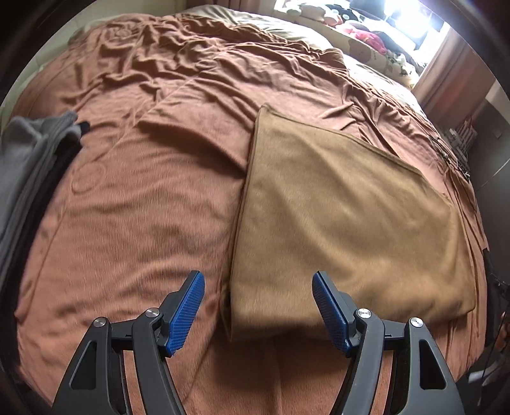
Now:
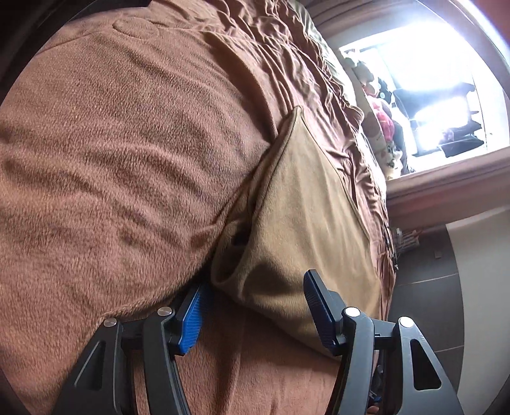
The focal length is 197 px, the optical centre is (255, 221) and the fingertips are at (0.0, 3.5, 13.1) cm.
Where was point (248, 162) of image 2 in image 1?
[228, 217]
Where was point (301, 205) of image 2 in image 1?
[293, 223]
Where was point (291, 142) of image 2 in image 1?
[256, 169]
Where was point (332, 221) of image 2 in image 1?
[354, 197]
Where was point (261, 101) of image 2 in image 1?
[214, 148]
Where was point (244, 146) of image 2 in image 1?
[218, 206]
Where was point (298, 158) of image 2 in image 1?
[274, 173]
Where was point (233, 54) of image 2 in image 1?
[168, 126]
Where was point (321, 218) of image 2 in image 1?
[333, 208]
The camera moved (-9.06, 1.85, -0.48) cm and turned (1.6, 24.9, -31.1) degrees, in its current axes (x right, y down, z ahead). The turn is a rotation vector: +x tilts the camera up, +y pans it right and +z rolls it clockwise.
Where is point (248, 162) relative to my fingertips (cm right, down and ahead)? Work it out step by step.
In image 1: (228, 217)
Lens distortion: small
Corrected for the turn = (228, 217) rotated by (-1.6, -24.9, 31.1) degrees = (140, 181)
Parallax in x = 140 − 248 = -108 px
Pixels from centre = 140 − 255 = -115 px
Depth = (focal length × move right − pixels from centre × move ahead) ÷ parallax = (197 × (-9.06) − (-115) × (-0.48)) ÷ (-108) = (-1784.82 − 55.2) ÷ (-108) = -1840.02 ÷ (-108) = 17.0 cm
Right of the camera = (x − centre x) × depth ÷ focal length = (248 − 255) × 17.0 ÷ 197 = -0.6 cm
Down from the camera = (y − centre y) × depth ÷ focal length = (162 − 221) × 17.0 ÷ 197 = -5.1 cm
Offset = (right, down, depth) − fingertips = (-0.6, -5.1, 17.0) − (0.0, 3.5, 13.1) = (-0.6, -8.6, 3.9) cm
Would the fingertips close on that exact spot? no
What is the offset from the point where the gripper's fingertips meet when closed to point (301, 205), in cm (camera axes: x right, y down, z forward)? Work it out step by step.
In image 1: (293, 223)
Lens distortion: small
Corrected for the turn = (293, 223) rotated by (-1.6, -24.9, 31.1) degrees = (202, 225)
Parallax in x = 202 − 301 = -99 px
Pixels from centre = 202 − 255 = -53 px
Depth = (focal length × move right − pixels from centre × move ahead) ÷ parallax = (197 × (-9.06) − (-53) × (-0.48)) ÷ (-99) = (-1784.82 − 25.44) ÷ (-99) = -1810.26 ÷ (-99) = 18.3 cm
Right of the camera = (x − centre x) × depth ÷ focal length = (301 − 255) × 18.3 ÷ 197 = 4.3 cm
Down from the camera = (y − centre y) × depth ÷ focal length = (205 − 221) × 18.3 ÷ 197 = -1.5 cm
Offset = (right, down, depth) − fingertips = (4.3, -1.5, 18.3) − (0.0, 3.5, 13.1) = (4.3, -5.0, 5.2) cm
Would the fingertips close on that exact spot? no
